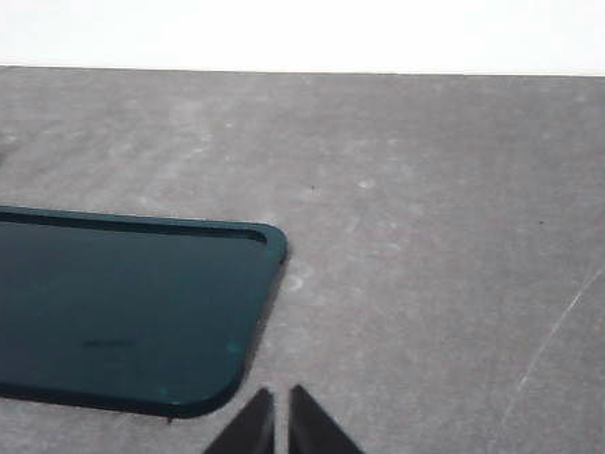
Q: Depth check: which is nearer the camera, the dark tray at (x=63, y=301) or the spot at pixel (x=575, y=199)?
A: dark tray at (x=63, y=301)
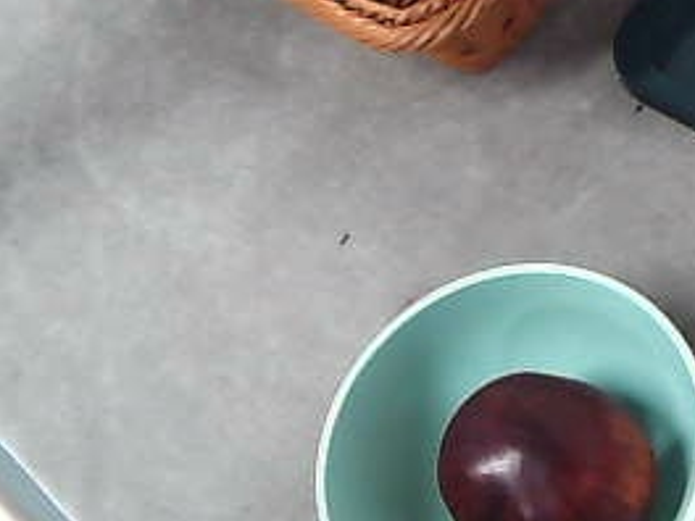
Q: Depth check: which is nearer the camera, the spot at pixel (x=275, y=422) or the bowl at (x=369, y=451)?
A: bowl at (x=369, y=451)
